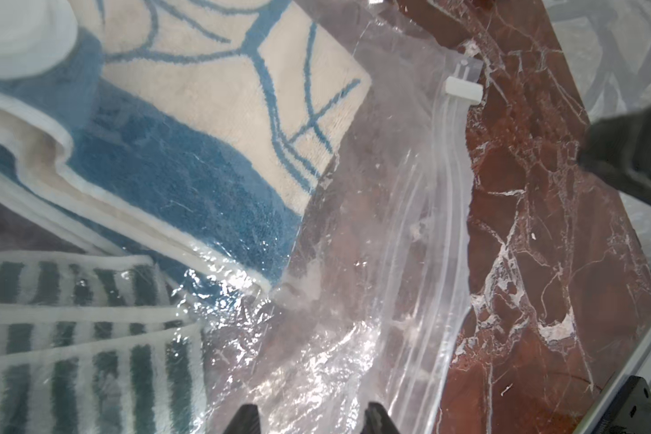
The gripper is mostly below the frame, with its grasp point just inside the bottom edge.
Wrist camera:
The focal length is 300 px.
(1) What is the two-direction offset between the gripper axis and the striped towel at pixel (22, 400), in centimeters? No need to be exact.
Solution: left: 12 cm / down: 2 cm
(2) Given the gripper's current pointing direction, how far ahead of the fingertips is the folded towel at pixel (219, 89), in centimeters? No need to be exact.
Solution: 12 cm
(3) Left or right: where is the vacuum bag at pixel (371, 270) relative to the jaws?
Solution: right
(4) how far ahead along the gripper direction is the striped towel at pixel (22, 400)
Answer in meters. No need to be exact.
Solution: 0.02 m
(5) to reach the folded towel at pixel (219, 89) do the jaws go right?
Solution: no
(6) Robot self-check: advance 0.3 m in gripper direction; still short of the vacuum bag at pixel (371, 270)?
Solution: no
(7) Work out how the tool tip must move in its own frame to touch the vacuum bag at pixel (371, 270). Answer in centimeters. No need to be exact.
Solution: right: 5 cm / down: 3 cm / forward: 14 cm
